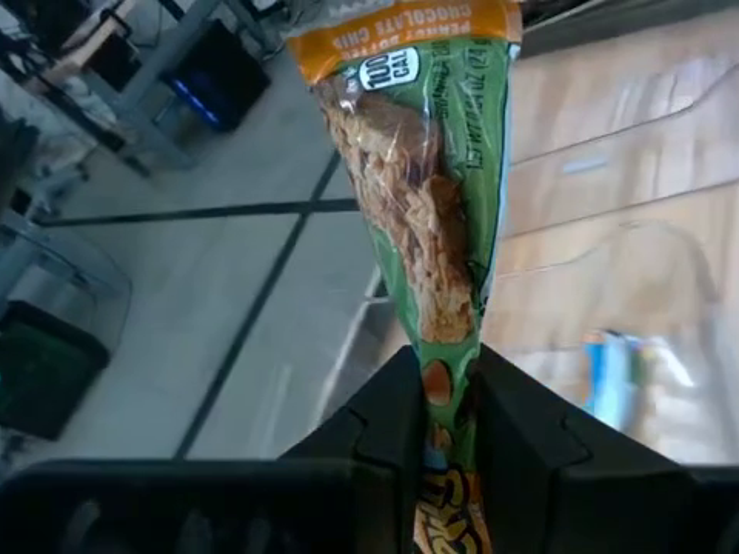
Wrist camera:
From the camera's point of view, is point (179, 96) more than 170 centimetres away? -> Yes.
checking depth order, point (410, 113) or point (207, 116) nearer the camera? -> Point (410, 113).
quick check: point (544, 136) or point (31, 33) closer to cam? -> Point (544, 136).
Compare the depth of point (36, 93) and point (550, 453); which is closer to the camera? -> Point (550, 453).
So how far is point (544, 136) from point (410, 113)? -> Approx. 44 centimetres.
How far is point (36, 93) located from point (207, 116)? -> Approx. 125 centimetres.
